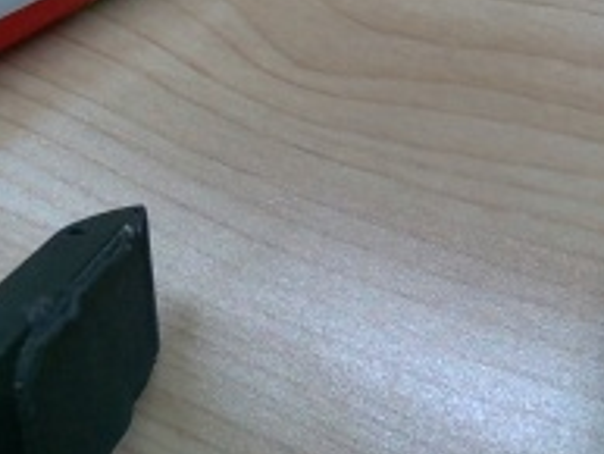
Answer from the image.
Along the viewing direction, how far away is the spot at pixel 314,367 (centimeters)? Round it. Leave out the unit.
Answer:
10
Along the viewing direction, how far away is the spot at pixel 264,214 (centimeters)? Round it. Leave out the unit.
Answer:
12
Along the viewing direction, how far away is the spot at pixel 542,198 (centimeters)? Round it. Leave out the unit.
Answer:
11
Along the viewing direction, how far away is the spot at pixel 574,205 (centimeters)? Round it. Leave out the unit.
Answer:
11
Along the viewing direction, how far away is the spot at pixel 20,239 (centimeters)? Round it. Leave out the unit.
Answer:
12
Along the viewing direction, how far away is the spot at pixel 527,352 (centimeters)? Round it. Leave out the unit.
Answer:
10
